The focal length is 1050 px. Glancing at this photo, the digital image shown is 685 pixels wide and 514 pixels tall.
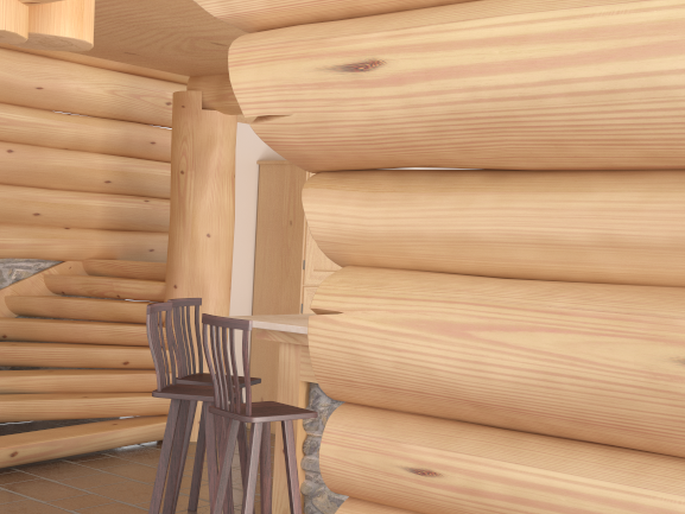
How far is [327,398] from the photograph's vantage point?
5.71m

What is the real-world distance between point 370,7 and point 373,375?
1.22m

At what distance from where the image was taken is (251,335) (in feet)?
31.1

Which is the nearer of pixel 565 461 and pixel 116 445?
pixel 565 461

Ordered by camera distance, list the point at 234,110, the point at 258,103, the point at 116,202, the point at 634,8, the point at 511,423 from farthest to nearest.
the point at 116,202 → the point at 234,110 → the point at 258,103 → the point at 511,423 → the point at 634,8

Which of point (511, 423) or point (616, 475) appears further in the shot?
point (511, 423)

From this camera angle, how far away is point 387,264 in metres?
3.46

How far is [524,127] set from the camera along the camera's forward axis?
297 cm

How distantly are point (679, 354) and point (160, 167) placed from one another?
26.1 feet

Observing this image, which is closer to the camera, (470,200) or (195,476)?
(470,200)

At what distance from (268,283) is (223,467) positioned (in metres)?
4.16

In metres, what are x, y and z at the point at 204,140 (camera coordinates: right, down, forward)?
(-1.14, -0.97, 8.74)

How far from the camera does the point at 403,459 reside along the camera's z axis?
322cm

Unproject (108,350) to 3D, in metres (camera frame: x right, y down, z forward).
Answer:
(-1.90, 0.76, 8.55)

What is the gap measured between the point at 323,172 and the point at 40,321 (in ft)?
18.8

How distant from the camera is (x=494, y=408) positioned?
120 inches

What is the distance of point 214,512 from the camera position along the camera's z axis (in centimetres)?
525

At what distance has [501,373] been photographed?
2963mm

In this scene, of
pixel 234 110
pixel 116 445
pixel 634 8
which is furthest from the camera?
pixel 234 110

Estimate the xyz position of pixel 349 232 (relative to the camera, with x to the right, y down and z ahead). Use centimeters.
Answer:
(2, -8, 348)

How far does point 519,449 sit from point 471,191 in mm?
785

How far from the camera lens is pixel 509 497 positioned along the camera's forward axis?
9.75ft

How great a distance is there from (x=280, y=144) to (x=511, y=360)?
114 cm
